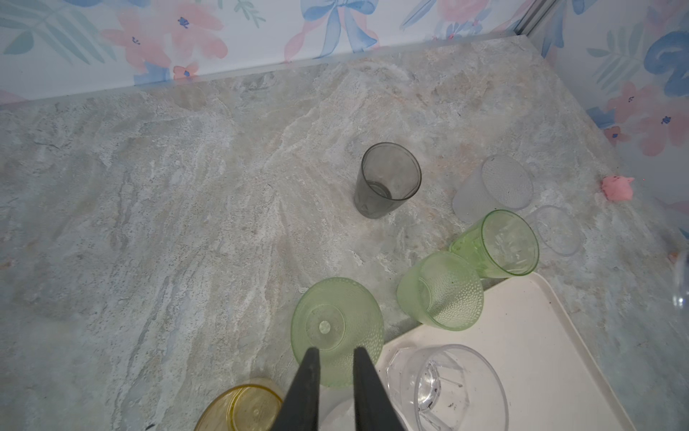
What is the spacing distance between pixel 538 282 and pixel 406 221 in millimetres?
206

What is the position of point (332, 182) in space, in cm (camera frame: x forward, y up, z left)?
(35.5, 5.1, 1.1)

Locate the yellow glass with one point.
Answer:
[243,408]

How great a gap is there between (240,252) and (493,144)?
18.10 inches

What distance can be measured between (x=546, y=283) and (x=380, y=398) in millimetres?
396

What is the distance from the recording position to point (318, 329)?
0.197 metres

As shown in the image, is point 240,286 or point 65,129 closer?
point 240,286

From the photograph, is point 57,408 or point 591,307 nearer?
point 57,408

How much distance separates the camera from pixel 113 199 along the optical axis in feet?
0.969

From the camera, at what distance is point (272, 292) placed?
29.1cm

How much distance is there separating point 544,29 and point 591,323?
63.1 centimetres

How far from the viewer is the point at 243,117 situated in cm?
36.6

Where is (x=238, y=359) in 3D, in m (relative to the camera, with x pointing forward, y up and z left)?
(0.262, -0.141, 0.110)

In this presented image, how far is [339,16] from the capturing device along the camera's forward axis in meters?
0.414

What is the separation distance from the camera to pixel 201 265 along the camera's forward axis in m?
0.288

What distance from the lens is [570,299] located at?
14.07 inches

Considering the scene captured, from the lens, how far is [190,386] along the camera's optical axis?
247mm

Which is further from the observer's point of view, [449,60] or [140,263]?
[449,60]
